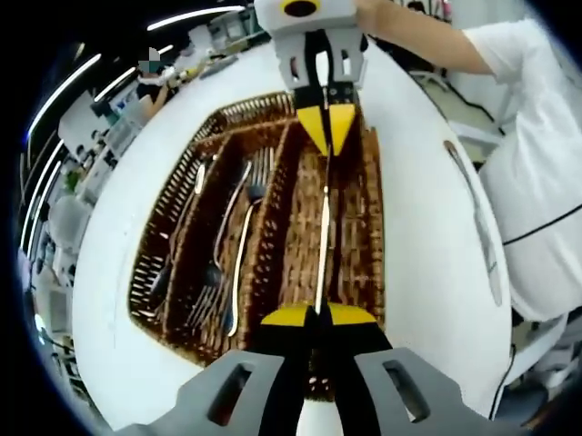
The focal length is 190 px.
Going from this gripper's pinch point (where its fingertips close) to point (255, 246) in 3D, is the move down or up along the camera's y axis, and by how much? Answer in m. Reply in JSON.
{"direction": "up", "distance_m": 0.034}

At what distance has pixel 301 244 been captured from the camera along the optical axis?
17.1cm

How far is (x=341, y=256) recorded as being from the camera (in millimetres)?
160

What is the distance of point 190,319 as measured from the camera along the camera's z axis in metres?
0.144

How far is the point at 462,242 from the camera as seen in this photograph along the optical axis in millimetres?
145

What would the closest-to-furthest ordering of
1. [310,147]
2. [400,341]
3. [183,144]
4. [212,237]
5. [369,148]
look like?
[400,341] < [369,148] < [212,237] < [310,147] < [183,144]

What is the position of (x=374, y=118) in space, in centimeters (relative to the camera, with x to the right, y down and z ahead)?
(9.8, -16.0, 25.0)

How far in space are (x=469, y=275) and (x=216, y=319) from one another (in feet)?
0.791

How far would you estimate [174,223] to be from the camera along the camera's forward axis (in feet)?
0.690

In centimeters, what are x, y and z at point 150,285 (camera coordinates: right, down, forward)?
(-19.2, 7.4, 16.3)

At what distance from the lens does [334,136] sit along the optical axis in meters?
0.153

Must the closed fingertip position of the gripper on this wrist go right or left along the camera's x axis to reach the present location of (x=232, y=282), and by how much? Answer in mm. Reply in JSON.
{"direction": "left", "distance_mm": 69}

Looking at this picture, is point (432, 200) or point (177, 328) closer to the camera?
point (177, 328)

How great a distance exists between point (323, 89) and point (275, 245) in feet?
0.492

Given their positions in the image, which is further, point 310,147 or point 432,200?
point 310,147

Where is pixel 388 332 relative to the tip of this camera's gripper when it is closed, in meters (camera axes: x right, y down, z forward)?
(0.065, 0.036, 0.002)

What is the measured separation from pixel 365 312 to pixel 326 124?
148 mm

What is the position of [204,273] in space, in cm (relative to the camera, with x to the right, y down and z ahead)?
(-10.7, 5.1, 16.9)

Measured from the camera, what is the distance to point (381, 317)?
9.4 centimetres

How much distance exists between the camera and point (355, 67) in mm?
118

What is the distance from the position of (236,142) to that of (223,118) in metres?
0.117

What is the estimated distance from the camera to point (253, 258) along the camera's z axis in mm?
128

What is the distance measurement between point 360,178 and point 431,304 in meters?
0.141

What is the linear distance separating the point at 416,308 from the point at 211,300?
18.5 centimetres

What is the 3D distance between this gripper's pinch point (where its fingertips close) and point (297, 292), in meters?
0.029

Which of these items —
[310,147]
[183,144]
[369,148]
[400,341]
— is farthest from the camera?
[183,144]

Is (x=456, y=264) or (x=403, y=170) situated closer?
(x=456, y=264)
